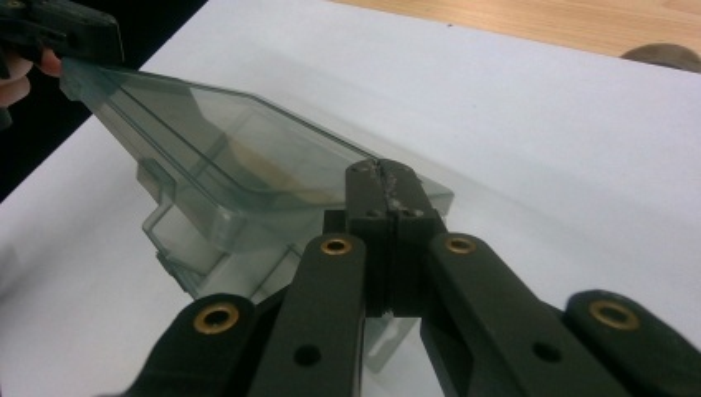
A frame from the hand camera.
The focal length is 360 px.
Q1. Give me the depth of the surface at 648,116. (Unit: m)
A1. 0.215

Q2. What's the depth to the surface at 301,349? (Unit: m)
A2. 0.051

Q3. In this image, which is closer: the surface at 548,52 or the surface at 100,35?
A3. surface at 100,35

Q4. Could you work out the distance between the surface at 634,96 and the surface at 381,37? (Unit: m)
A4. 0.214

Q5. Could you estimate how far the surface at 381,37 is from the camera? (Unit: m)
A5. 0.348

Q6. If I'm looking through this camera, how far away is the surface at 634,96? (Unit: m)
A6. 0.225

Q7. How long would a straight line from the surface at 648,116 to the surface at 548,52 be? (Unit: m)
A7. 0.084

